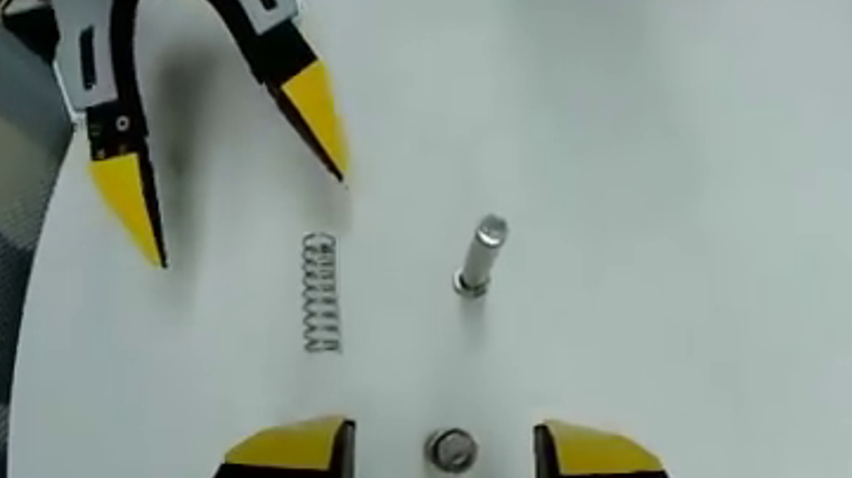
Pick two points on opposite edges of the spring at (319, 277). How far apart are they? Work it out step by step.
Physical span ≈ 5.6 cm
Opposite edges: (318, 232), (322, 351)
Span in pixels = √((322 − 318)² + (351 − 232)²) = 119 px
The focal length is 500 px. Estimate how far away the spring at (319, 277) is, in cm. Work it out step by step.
Depth = focal length × physical span / span in pixels = 500 × 5.6 / 119 = 23.5 cm
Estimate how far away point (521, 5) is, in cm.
32.4
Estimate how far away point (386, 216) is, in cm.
24.5
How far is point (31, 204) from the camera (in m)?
0.234
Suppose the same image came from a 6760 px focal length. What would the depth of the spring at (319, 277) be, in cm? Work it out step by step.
Depth = focal length × physical span / span in pixels = 6760 × 5.6 / 119 = 318.1 cm
